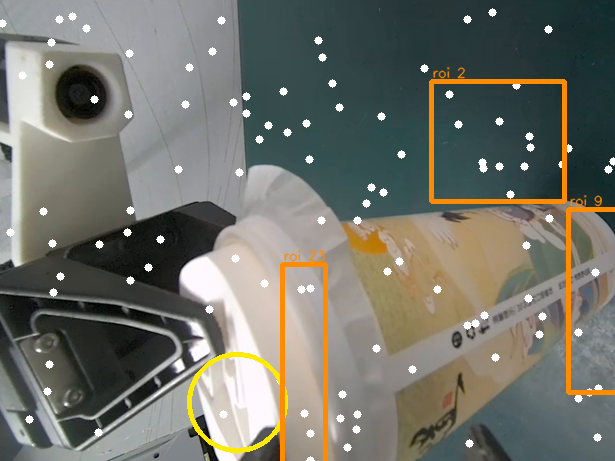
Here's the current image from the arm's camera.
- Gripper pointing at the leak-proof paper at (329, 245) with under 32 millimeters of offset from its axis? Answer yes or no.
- no
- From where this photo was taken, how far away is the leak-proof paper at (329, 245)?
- 99 millimeters
